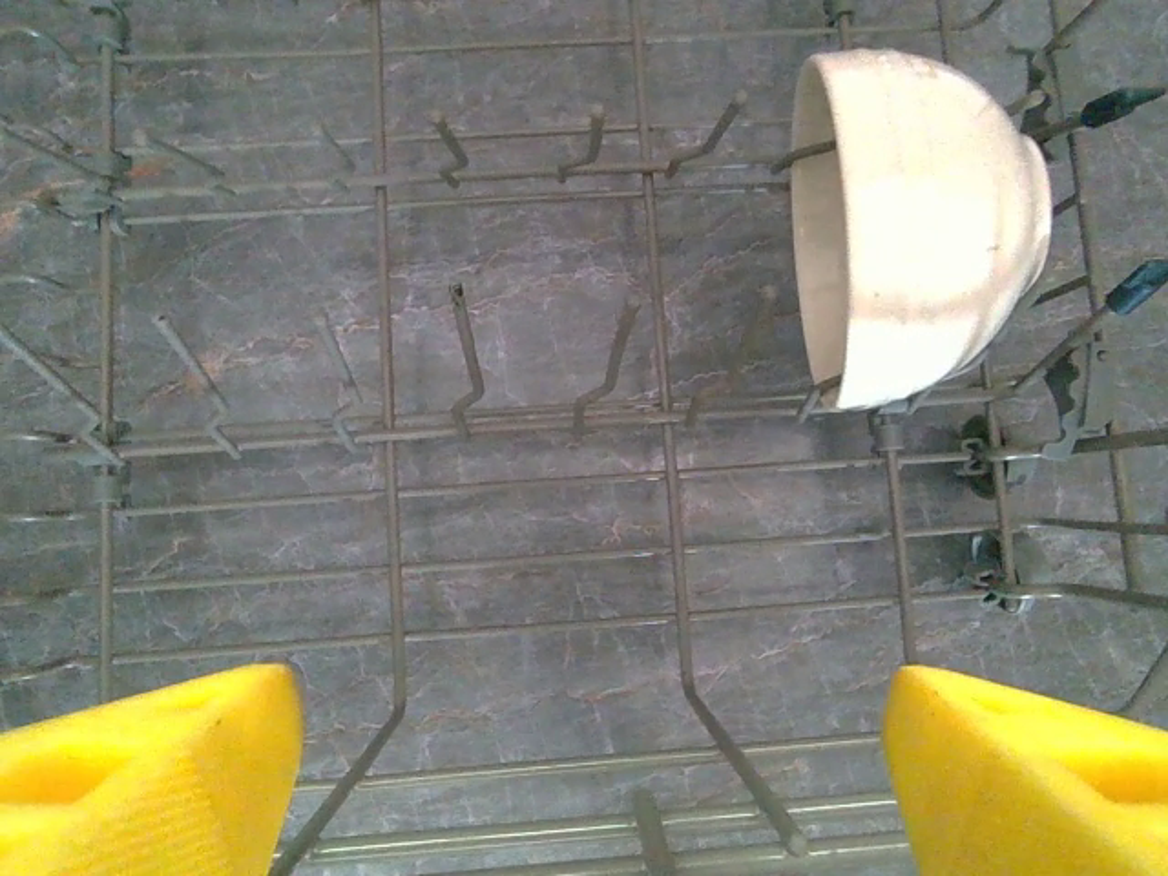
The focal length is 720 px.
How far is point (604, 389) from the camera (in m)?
0.316
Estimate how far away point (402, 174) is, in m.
0.326
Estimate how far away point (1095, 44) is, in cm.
34.7
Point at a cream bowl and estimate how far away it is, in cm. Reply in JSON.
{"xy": [913, 219], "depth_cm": 18.7}
